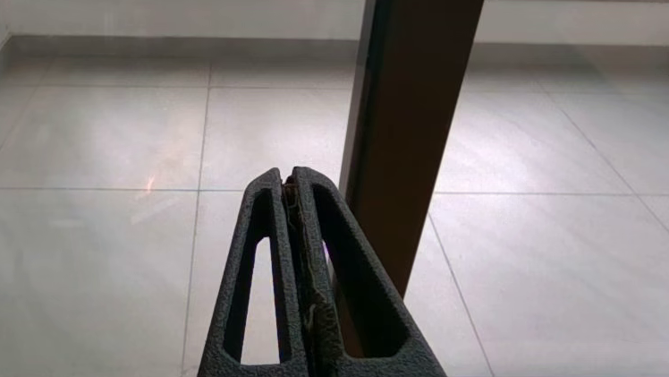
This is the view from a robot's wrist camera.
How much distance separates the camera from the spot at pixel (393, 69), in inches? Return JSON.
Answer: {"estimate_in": 22.2}
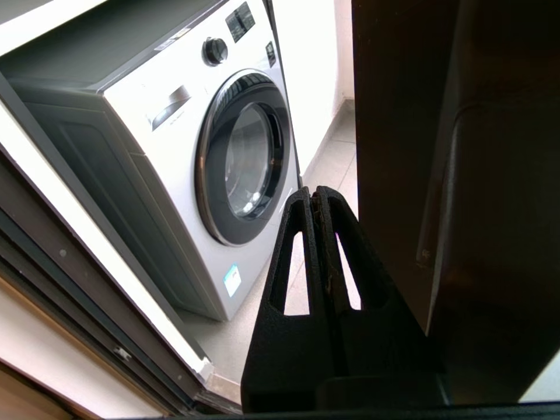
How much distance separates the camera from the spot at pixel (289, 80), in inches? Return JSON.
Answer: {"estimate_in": 50.8}
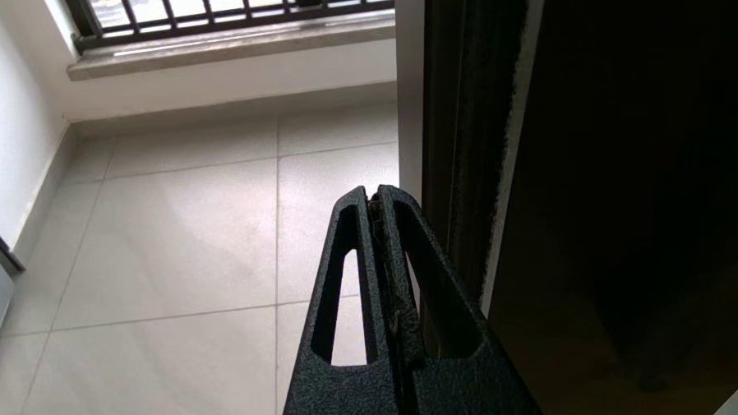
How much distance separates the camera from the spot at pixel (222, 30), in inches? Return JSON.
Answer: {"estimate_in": 67.6}
